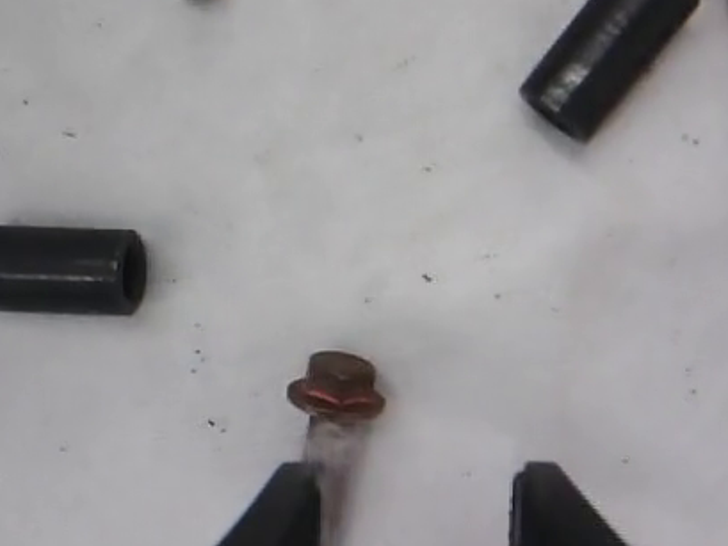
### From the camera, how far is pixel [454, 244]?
Roughly 177 millimetres.

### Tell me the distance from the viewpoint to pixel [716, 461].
Roughly 177 millimetres.

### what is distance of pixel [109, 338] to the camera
Roughly 189 millimetres.

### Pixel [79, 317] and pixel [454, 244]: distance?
Roughly 81 millimetres.

